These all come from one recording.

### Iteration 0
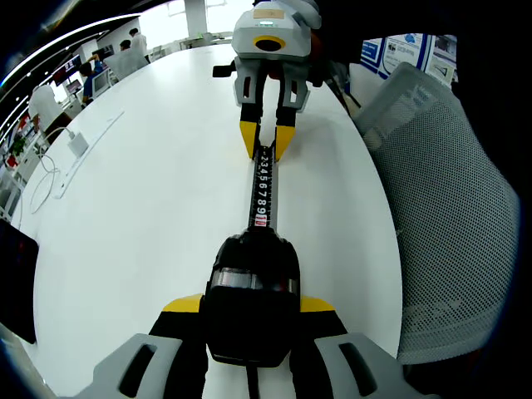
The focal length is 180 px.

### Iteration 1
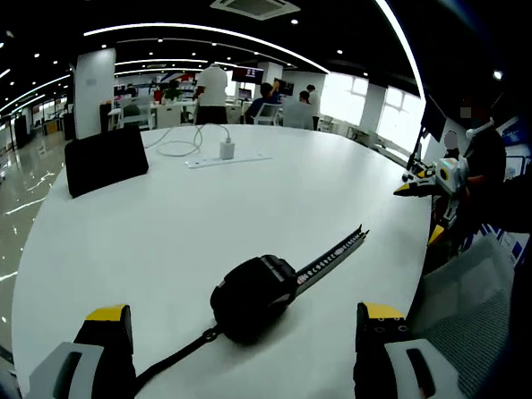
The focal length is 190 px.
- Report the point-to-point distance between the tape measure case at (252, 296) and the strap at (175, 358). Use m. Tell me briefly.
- It's about 0.114m.
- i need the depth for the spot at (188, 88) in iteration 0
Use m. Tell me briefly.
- Roughly 0.380m from the viewpoint.
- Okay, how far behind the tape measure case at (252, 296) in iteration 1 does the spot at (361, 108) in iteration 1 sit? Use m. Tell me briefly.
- Something like 4.390m.
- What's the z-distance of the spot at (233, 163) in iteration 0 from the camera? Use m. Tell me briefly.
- Depth: 0.223m.
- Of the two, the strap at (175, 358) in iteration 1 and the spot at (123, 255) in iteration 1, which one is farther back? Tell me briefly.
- The spot at (123, 255) in iteration 1 is the farther one.
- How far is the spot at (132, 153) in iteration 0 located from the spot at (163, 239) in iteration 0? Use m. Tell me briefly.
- It comes to 0.192m.
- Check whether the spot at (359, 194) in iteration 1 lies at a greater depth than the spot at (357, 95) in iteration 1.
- no
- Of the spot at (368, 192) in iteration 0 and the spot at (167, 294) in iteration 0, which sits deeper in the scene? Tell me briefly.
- The spot at (368, 192) in iteration 0 is more distant.
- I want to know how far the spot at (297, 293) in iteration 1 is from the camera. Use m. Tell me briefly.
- It's about 0.224m away.
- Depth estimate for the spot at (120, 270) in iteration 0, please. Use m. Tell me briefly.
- Around 0.149m.
